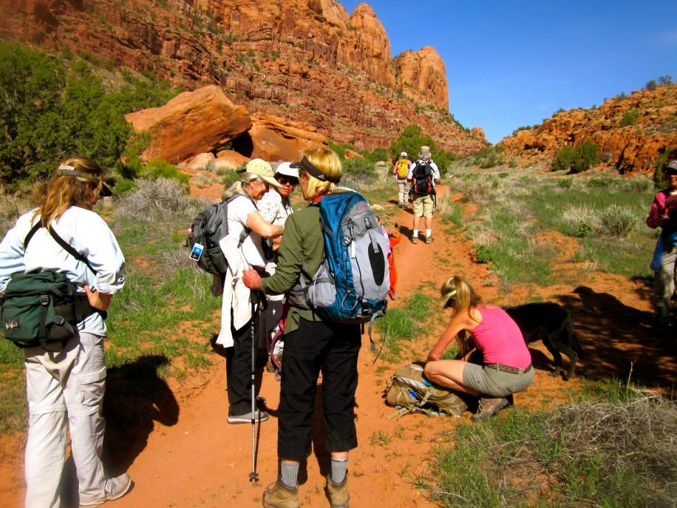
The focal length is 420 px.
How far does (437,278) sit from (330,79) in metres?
65.9

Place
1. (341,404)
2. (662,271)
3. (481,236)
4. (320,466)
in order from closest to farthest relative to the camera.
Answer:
(341,404) → (320,466) → (662,271) → (481,236)

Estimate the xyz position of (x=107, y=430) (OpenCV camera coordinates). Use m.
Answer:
(-1.90, 1.46, 3.50)

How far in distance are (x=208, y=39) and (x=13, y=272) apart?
198 ft

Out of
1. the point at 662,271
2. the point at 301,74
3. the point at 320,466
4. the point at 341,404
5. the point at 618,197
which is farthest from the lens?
the point at 301,74

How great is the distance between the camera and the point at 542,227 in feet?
34.8

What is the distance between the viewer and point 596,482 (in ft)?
8.55

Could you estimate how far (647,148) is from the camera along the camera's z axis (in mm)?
24728

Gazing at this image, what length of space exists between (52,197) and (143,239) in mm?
5849

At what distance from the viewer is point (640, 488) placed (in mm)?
2457

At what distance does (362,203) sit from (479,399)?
92.9 inches

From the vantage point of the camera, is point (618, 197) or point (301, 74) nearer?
point (618, 197)

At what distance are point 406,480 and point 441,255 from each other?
690 cm

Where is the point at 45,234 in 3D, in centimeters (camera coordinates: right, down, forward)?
(-162, -11, 238)

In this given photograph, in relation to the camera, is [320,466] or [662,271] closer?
[320,466]

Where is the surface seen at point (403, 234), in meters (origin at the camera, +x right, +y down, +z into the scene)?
(1.69, -0.50, 10.96)

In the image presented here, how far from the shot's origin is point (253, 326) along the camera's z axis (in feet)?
11.1

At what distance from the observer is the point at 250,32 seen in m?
69.9

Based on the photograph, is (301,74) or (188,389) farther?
(301,74)

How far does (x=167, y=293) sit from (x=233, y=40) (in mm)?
70067

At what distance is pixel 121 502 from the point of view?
287 centimetres

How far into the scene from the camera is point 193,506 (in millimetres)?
2904

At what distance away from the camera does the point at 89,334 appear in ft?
8.14
